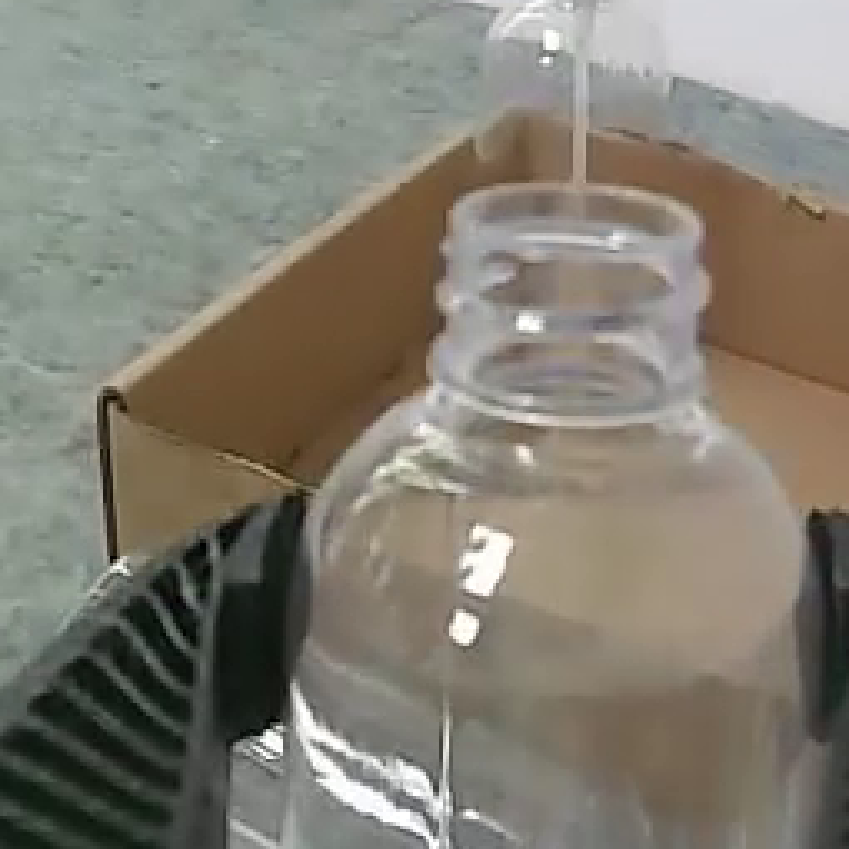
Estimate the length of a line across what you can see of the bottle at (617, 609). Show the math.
True span ≈ 3.9 cm
Edges: (297, 609), (800, 609)
Span in the image = 800 - 297 = 503 px
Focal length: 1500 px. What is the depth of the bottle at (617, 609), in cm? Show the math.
Distance = focal length × true span / span in the image = 1500 × 3.9 / 503 = 11.6 cm
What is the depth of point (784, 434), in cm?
35.2
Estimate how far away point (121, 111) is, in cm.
47.1
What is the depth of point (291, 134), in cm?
46.6
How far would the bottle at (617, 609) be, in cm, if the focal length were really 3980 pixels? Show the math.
Distance = focal length × true span / span in the image = 3980 × 3.9 / 503 = 30.9 cm
